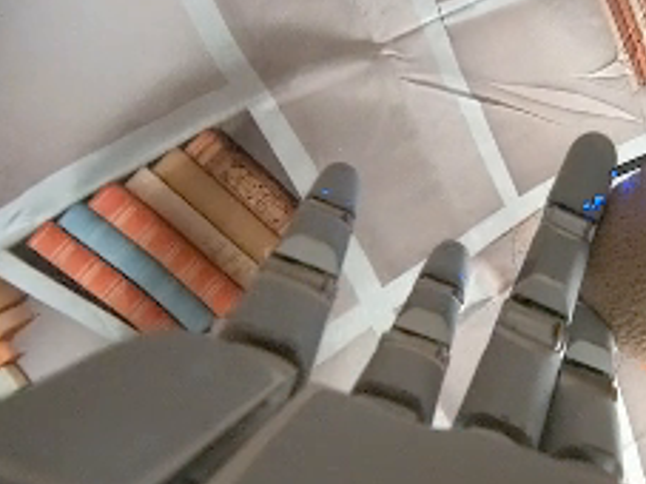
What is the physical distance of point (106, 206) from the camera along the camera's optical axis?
0.446 meters

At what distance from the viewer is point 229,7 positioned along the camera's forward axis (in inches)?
18.39

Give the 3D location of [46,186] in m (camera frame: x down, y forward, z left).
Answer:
(-0.027, 0.432, 0.143)

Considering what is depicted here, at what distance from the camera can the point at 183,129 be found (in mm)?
452

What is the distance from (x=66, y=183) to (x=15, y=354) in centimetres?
9.2

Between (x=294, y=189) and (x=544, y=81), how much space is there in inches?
9.18

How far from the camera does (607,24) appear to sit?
20.87 inches

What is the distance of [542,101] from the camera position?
522mm

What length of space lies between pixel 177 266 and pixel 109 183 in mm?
58

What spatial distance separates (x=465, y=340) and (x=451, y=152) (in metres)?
0.135

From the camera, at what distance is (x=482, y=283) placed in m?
0.479

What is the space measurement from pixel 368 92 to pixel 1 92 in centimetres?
20.3

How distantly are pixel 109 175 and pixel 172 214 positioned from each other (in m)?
0.038

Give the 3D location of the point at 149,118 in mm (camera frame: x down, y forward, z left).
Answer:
(-68, 450, 95)

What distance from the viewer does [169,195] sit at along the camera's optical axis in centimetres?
44.8

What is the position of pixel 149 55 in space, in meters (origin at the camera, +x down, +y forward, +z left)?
(-0.103, 0.451, 0.095)

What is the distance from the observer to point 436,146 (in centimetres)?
48.9

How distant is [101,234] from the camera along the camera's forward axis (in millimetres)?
446
